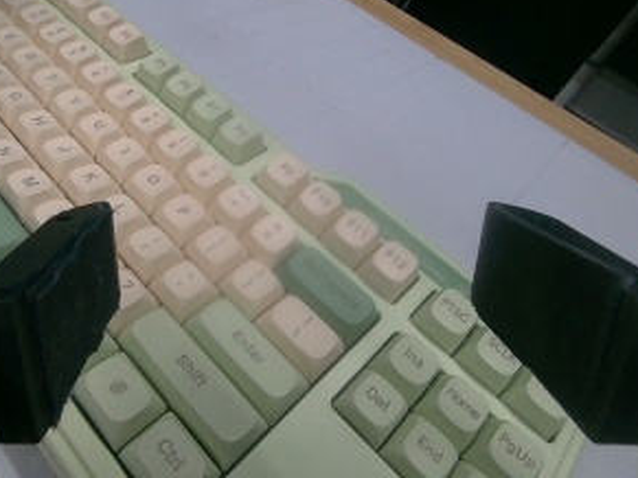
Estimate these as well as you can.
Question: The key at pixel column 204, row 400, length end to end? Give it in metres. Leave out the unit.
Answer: 0.048

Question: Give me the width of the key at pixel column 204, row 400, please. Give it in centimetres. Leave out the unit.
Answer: 1.6

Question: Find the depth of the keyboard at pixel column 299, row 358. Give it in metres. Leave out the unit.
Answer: 0.151

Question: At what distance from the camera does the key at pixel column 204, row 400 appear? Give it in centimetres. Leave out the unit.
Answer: 13.5

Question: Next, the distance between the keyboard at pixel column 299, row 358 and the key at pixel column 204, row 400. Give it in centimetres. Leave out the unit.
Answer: 3.3

